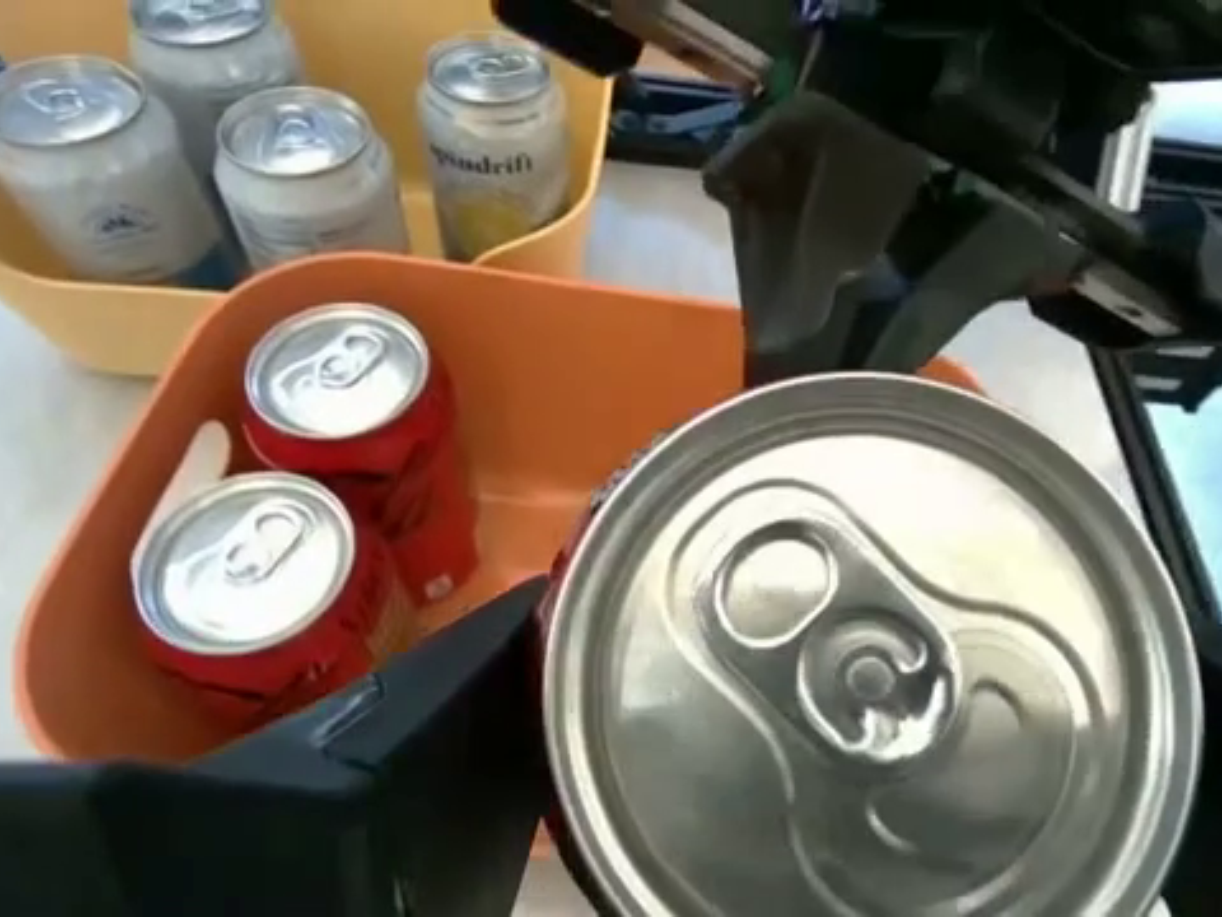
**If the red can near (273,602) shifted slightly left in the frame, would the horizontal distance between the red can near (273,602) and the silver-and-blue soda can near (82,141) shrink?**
Yes.

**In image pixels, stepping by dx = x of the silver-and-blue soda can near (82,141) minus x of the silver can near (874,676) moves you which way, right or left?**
Left.

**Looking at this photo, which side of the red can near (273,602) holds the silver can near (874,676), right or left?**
Right.

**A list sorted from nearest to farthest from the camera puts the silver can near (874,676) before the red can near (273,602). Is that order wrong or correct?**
Correct.

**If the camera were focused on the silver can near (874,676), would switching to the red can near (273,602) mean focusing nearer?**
No.

